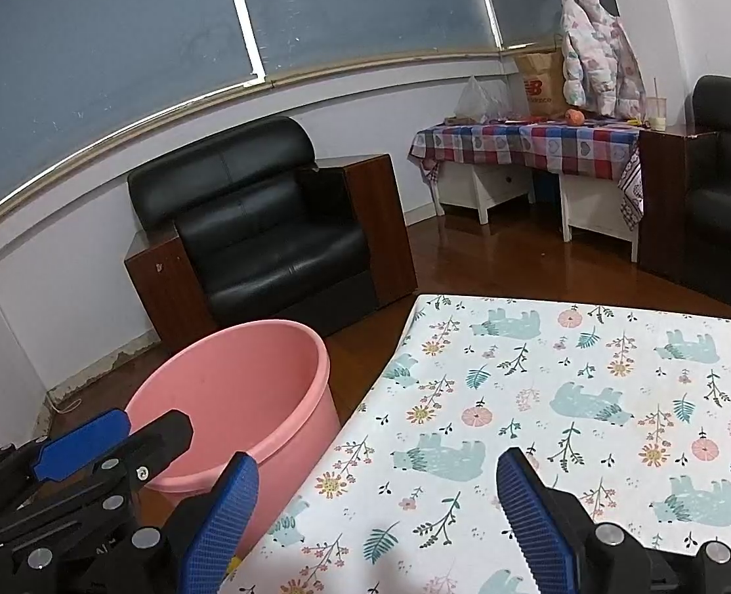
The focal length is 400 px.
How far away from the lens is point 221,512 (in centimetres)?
8.5

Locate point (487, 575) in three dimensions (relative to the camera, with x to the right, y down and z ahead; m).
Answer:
(0.070, 0.158, 0.186)

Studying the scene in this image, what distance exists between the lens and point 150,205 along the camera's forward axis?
151.7 centimetres

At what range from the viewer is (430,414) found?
315 mm

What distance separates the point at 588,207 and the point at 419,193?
1.09 metres

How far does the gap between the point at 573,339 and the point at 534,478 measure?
28.9 cm

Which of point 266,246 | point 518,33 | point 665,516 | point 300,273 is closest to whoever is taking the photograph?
point 665,516

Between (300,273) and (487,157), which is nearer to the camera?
(300,273)

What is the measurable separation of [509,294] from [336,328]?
2.095 ft

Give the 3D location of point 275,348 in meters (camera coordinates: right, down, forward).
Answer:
(-0.102, 0.056, 0.450)

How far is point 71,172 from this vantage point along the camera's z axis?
4.588 feet

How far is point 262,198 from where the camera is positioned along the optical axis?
1.64m

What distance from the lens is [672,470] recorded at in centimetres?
20.1

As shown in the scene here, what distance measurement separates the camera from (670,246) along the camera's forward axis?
1154 millimetres

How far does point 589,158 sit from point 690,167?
43.4cm

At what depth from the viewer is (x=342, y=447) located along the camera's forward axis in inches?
11.67

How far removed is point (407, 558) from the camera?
211 millimetres

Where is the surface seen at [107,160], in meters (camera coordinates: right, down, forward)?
(-1.135, -0.644, 1.473)

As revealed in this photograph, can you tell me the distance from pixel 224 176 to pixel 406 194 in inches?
43.90

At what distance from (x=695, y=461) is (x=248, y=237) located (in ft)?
5.32

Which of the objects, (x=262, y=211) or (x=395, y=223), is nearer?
(x=395, y=223)

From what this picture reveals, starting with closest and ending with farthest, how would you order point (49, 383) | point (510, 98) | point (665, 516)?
point (665, 516) < point (49, 383) < point (510, 98)

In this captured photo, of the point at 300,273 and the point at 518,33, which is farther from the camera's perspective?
the point at 518,33
